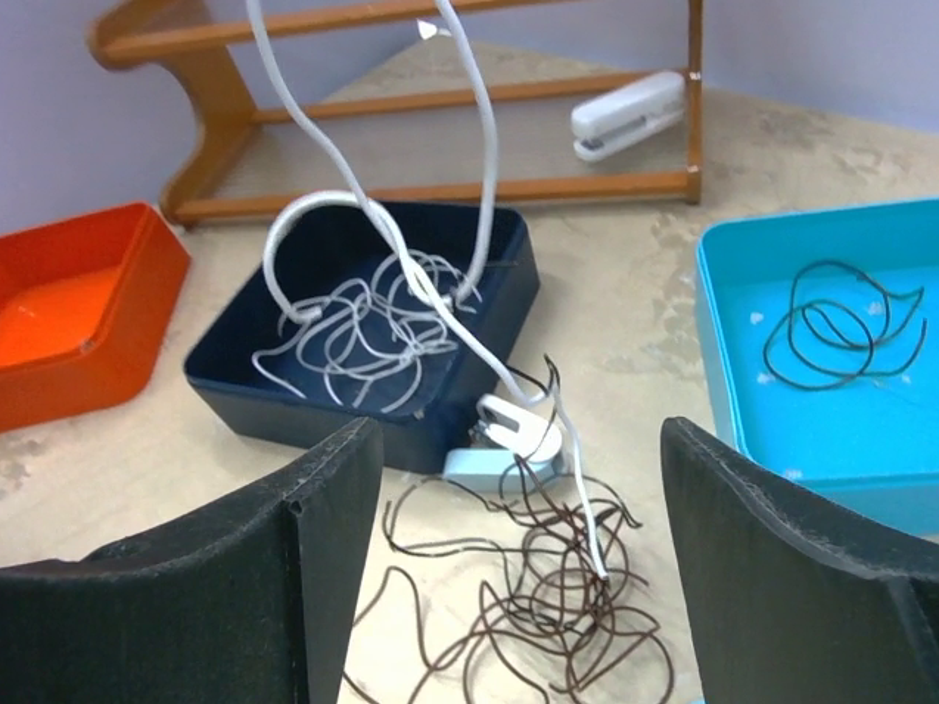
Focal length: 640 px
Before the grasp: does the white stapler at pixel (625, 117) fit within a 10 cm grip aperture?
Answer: Yes
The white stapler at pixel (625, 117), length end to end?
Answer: 10.1 cm
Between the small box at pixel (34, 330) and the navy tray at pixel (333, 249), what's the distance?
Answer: 28.5 cm
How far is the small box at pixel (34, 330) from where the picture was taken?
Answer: 55.6 cm
